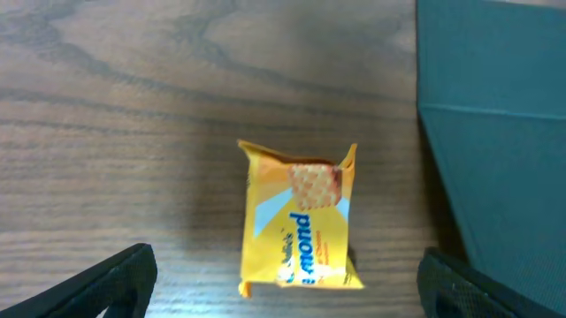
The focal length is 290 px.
> distance gripper fingertips→the container seen at (495, 177)? Use cm. Format: JSON
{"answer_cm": 12.7}
